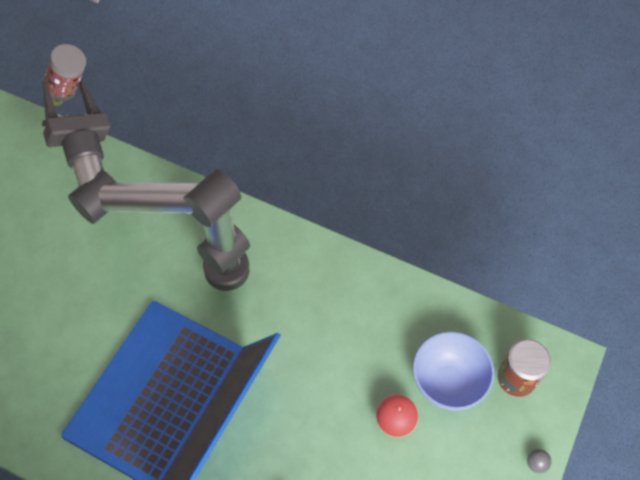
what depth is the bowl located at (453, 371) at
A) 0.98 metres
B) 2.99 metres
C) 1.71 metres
C
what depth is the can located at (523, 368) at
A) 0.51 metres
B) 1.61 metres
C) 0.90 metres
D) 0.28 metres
B
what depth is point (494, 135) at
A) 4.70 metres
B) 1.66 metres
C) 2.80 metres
C
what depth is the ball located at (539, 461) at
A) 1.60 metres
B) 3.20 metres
A
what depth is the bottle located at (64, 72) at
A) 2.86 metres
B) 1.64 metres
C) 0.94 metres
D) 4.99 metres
B
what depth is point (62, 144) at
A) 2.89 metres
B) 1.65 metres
B
